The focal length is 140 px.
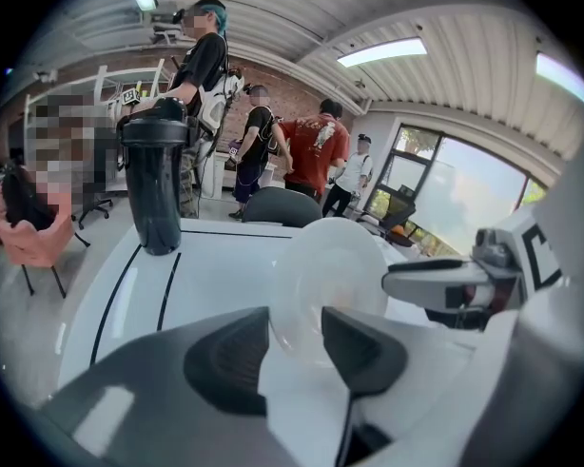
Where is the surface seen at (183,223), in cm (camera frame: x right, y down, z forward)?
(-22.7, -2.3, 25.9)

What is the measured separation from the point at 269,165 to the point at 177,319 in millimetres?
2560

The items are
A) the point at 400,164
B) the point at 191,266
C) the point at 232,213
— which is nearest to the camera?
the point at 191,266

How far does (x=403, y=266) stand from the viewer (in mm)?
145

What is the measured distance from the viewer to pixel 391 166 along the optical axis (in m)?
2.62

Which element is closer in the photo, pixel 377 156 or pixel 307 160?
pixel 307 160

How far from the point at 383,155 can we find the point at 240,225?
3.42 m

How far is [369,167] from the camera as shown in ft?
6.48

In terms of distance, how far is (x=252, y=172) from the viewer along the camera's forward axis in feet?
4.98

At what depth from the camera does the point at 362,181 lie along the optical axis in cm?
205.9

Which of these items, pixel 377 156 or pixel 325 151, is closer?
pixel 325 151

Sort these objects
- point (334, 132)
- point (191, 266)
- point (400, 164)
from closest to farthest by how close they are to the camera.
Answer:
point (191, 266) < point (334, 132) < point (400, 164)

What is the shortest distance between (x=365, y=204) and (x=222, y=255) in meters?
3.48

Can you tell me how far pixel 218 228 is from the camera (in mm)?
285

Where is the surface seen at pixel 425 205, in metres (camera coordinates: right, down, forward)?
(2.445, -0.524, 2.037)

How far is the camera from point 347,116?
2.77 metres

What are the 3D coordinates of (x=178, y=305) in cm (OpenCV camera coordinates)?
(-13.7, 8.6, 13.5)

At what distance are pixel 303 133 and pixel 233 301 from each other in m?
1.10

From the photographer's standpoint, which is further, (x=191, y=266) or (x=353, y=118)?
(x=353, y=118)

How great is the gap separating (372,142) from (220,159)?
3.06 m

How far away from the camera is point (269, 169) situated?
7.721ft

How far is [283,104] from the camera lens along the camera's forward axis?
7.250 feet

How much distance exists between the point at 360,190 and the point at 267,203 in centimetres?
197.2
